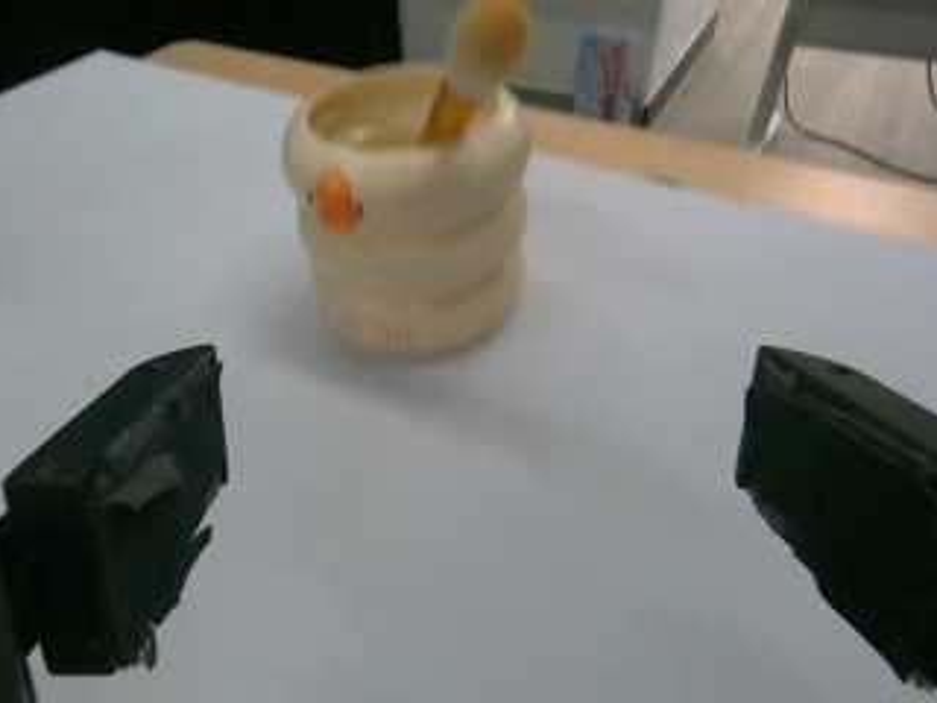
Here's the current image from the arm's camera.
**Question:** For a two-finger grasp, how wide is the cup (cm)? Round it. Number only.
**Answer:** 9

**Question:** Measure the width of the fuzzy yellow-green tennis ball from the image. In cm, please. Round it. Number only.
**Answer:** no fuzzy yellow-green tennis ball visible

